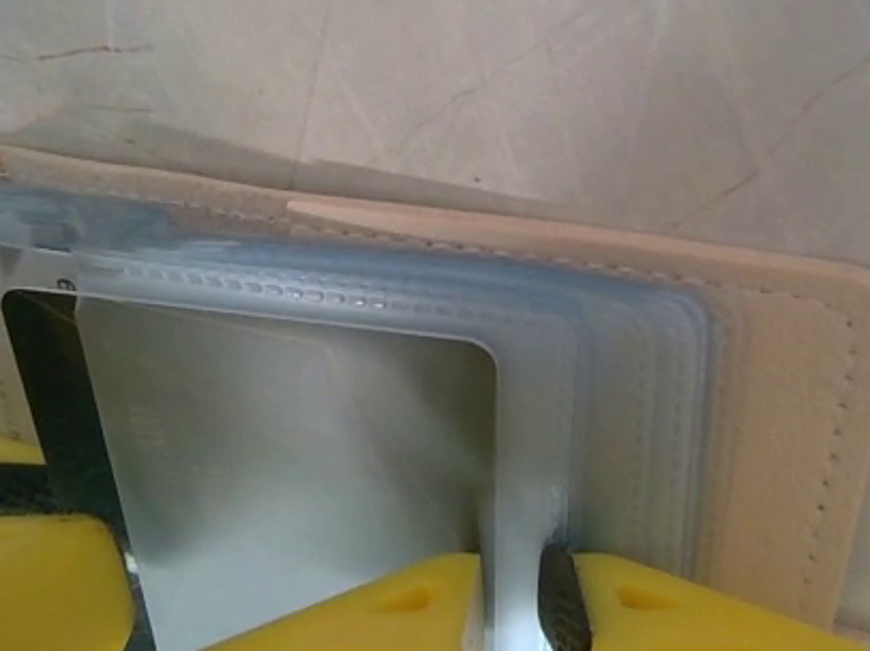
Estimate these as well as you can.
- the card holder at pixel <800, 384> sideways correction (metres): right: 0.025
